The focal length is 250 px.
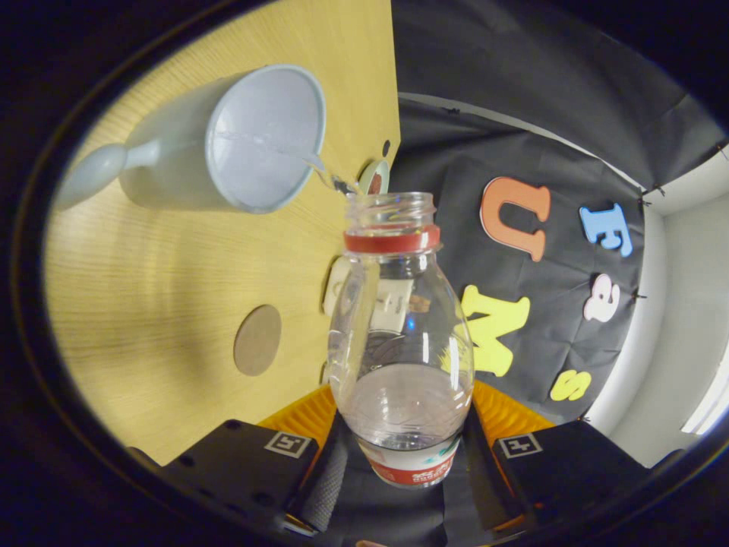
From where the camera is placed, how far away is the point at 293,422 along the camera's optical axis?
0.088 m

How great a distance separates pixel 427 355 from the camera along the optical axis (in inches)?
3.18

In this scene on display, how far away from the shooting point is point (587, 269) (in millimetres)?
759

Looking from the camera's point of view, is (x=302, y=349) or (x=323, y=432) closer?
(x=323, y=432)

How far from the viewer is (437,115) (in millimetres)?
780

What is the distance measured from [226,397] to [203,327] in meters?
0.140

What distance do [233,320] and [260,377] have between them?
0.490 ft

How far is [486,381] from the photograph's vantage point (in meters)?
0.786

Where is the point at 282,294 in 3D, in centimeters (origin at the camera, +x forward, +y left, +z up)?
(41.4, 14.2, -4.0)

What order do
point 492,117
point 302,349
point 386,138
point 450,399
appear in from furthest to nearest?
point 492,117 > point 386,138 > point 302,349 > point 450,399

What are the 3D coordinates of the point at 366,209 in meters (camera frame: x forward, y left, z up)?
(0.083, 0.000, 0.025)

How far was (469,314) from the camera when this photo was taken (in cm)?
78.6

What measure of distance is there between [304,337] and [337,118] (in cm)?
51.7

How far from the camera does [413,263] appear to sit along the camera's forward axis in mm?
83

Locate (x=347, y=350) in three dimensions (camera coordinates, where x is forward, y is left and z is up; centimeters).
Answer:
(8.9, 0.7, -3.3)

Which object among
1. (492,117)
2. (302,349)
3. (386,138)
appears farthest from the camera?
(492,117)

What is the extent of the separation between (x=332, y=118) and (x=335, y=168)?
119 mm

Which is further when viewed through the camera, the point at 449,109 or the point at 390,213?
the point at 449,109

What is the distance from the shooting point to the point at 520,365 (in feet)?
2.550

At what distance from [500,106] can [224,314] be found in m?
1.155

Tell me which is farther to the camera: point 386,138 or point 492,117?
point 492,117

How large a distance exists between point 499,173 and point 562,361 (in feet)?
3.140

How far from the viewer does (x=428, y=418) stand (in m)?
0.080
